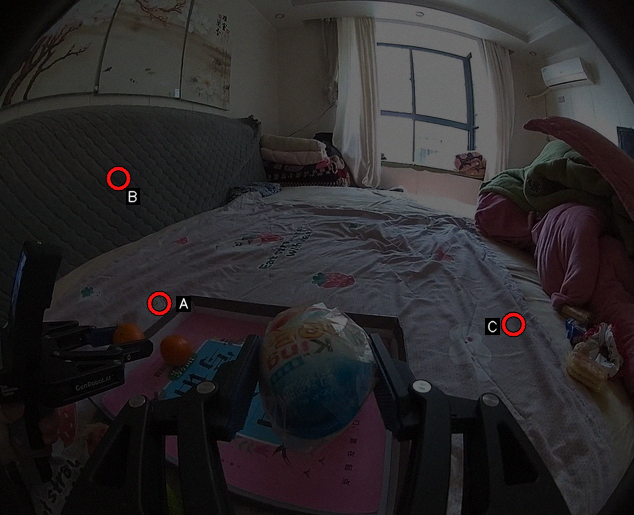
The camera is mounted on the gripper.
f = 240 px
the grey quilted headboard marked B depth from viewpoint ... 60.1 cm
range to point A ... 34.5 cm
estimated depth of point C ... 27.2 cm
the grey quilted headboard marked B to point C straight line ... 113.4 cm
